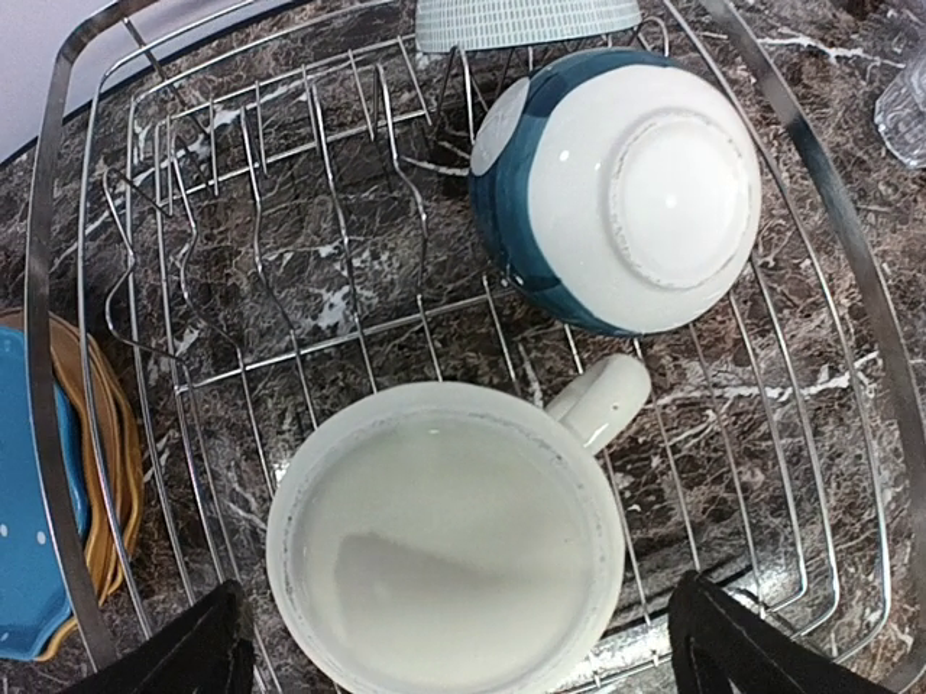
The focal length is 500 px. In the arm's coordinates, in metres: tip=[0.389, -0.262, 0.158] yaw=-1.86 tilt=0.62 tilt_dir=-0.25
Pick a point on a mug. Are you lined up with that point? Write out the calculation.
Mug: pixel (444, 538)
Spot straight below the gripper: (465, 576)
Error right in the image ≈ -0.005 m
Error up in the image ≈ 0.011 m
Image right, in the arm's axes = (cos(yaw), sin(yaw)) = (cos(-1.86), sin(-1.86)) = (-0.285, -0.958)
Image up, in the arm's axes = (-sin(yaw), cos(yaw)) = (0.958, -0.285)
Move = error right × image right + error up × image up = -0.005 × (-0.285, -0.958) + 0.011 × (0.958, -0.285) = (0.012, 0.002) m
Goal = tip + move = (0.389, -0.262) + (0.012, 0.002) = (0.401, -0.260) m
Length of the move = √(0.012² + 0.002²) = 0.012 m
Lined up (within 0.02 m)? 0.012 < 0.02, so yes
